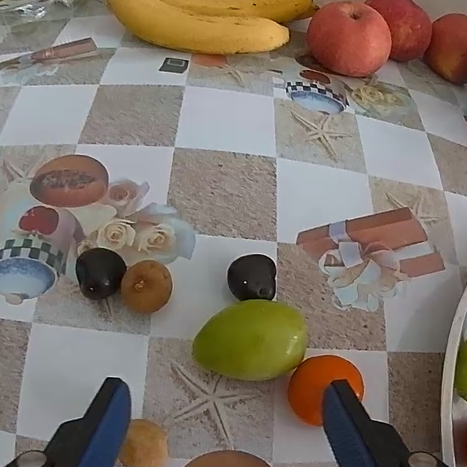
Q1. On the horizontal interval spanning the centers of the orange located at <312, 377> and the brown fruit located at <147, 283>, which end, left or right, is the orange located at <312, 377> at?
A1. right

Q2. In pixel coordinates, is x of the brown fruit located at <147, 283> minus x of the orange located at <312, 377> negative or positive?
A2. negative

